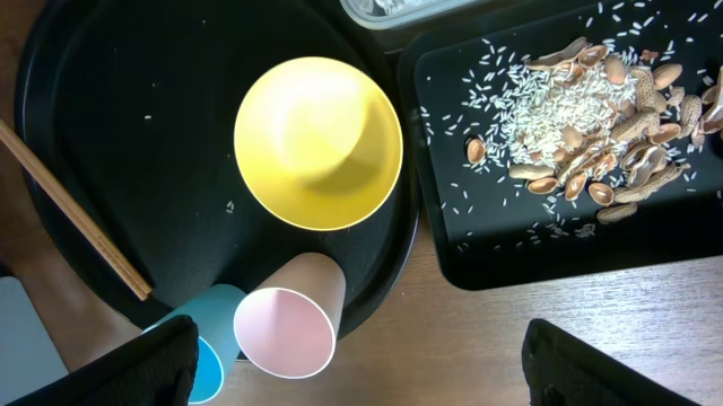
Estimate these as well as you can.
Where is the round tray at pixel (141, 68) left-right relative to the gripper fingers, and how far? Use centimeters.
Close to 18.5 centimeters to the left.
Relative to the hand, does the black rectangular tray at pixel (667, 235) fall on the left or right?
Right, I think.
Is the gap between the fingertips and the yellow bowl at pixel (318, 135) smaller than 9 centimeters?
No
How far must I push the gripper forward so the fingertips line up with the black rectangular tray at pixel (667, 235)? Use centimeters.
That'd be 16.6 centimeters.
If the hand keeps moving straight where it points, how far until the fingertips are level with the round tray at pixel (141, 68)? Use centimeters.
25.4 centimeters in the pointing direction.
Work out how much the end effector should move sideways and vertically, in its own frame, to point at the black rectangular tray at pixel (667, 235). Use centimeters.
Go 22.9 centimeters to the right and 6.3 centimeters down.
